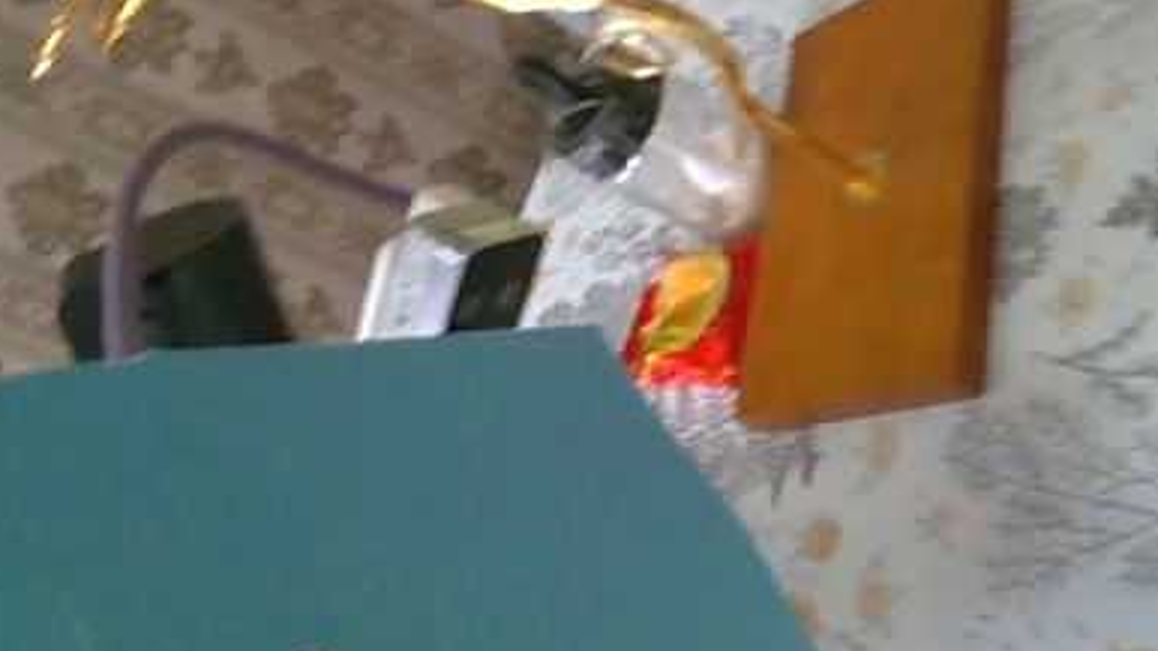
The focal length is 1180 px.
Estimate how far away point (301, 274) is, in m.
0.879
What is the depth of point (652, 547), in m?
0.259
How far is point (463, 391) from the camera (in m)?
0.228
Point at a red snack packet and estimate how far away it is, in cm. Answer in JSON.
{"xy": [688, 325], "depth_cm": 58.4}
